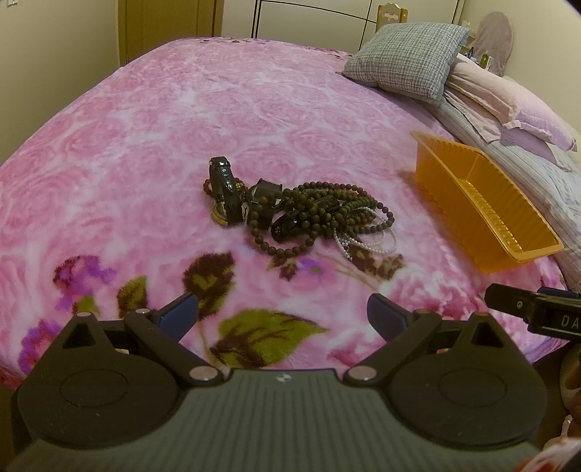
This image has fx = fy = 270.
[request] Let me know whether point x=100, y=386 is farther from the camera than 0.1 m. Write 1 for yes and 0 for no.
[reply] 0
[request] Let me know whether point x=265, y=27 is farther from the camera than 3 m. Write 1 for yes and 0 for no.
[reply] 0
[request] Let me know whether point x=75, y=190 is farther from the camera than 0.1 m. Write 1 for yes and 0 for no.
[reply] 1
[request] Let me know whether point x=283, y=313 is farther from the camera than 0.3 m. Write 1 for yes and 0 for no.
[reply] 0
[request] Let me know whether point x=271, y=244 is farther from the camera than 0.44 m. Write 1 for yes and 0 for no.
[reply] 0
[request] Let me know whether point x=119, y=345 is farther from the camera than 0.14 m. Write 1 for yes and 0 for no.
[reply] 0
